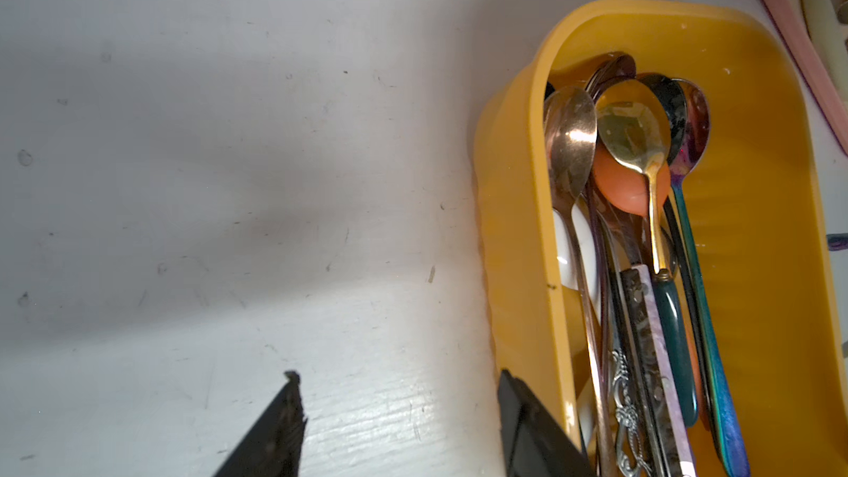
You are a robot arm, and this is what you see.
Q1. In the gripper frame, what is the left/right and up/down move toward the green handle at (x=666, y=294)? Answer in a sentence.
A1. The gripper should go 0.141 m to the right and 0.042 m down.

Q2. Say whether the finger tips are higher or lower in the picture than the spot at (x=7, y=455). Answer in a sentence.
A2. In the picture, the finger tips appear higher than the spot at (x=7, y=455).

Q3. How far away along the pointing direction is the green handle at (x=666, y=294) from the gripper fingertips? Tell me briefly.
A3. Around 0.084 m forward.

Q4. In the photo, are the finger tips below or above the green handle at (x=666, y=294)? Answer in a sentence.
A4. The finger tips appear below the green handle at (x=666, y=294) in the photo.

